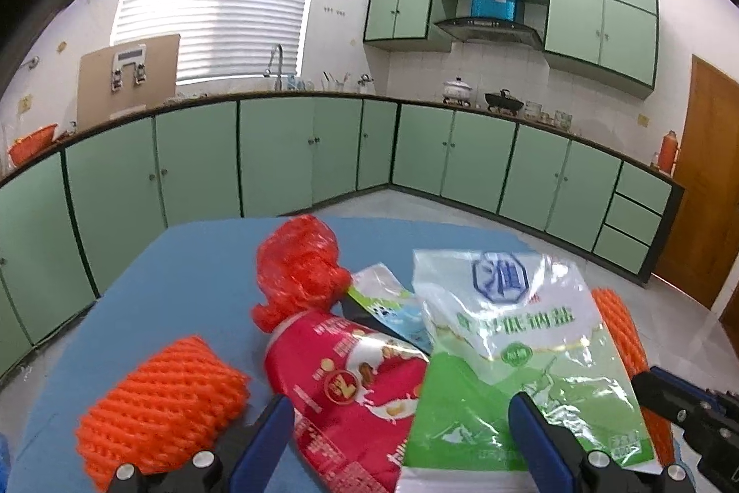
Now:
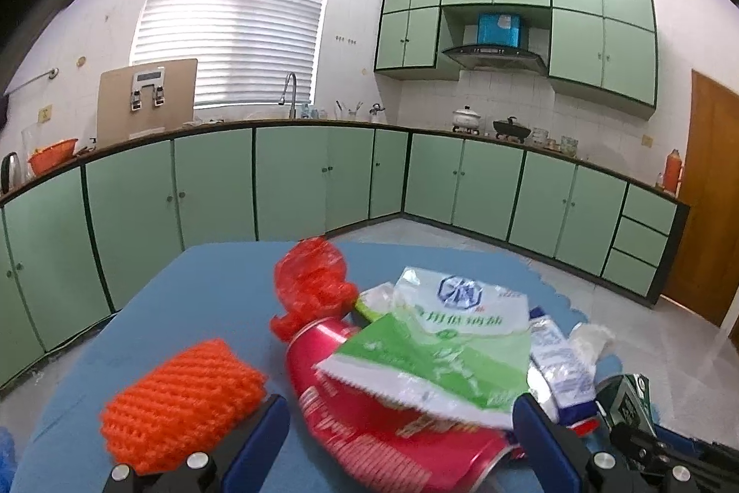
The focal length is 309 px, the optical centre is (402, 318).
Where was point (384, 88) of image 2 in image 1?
[373, 59]
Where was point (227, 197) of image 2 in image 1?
[211, 172]
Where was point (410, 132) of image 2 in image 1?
[399, 103]
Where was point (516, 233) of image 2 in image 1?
[507, 206]
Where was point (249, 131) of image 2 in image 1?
[232, 104]
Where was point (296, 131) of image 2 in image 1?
[281, 102]
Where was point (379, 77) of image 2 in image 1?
[368, 48]
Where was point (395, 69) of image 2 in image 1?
[385, 40]
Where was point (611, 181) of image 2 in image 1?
[605, 157]
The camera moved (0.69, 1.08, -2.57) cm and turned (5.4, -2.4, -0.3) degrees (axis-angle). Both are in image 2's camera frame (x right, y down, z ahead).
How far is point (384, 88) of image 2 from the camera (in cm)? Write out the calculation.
Match in image 1: (373, 59)
Lens distortion: too large to triangulate
Depth ~ 235.2 cm
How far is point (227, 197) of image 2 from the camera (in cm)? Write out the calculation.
Match in image 1: (211, 172)
Lens distortion: too large to triangulate
Depth ~ 126.7 cm
